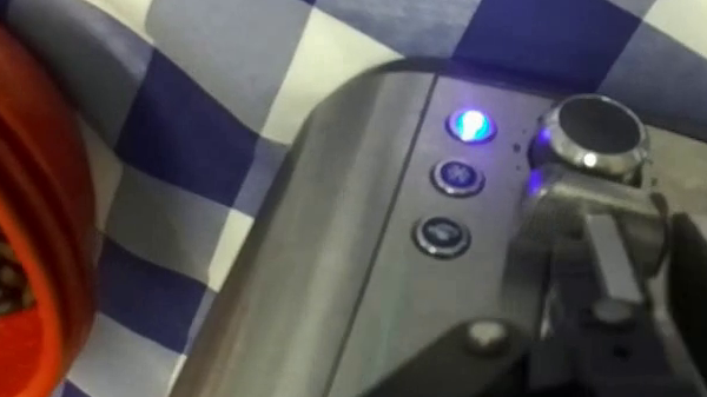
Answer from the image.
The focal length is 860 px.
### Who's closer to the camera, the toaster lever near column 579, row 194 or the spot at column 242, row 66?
the toaster lever near column 579, row 194

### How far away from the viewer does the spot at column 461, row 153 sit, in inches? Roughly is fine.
~8 in

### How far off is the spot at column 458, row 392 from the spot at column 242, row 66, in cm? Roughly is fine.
~17 cm

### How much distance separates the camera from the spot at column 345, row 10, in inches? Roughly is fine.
~9 in

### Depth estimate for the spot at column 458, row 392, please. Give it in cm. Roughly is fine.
~11 cm

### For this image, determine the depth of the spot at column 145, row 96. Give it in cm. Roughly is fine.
~27 cm

